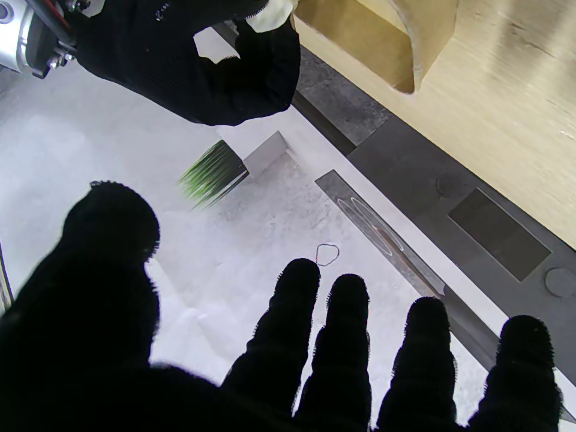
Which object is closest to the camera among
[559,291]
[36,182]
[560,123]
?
[560,123]

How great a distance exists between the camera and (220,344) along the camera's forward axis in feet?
1.585

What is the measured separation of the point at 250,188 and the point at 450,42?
37.1 centimetres

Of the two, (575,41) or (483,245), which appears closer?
(575,41)

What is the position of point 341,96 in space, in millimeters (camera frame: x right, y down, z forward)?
(87, -192, 527)

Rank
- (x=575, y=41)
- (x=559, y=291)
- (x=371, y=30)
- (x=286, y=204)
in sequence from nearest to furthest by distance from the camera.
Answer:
(x=575, y=41) < (x=371, y=30) < (x=559, y=291) < (x=286, y=204)

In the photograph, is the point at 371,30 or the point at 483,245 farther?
the point at 483,245

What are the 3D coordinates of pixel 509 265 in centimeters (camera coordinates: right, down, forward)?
(28.1, 6.3, 40.2)

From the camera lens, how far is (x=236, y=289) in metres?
0.498

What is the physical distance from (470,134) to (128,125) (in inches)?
23.52

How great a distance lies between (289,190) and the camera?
51.3 centimetres

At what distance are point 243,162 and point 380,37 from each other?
323 millimetres

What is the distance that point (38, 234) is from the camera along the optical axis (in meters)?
0.657

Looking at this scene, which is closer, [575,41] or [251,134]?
[575,41]

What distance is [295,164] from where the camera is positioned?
51.9 centimetres

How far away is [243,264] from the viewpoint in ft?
1.655

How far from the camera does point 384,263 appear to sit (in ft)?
1.472

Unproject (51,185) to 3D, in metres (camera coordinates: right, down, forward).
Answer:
(-0.477, -0.062, 0.678)

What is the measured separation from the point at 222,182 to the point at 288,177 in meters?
0.116

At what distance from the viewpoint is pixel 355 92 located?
0.521 m

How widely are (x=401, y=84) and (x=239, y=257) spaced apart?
1.142 feet

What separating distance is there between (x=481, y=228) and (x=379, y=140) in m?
0.188

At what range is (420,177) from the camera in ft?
1.505
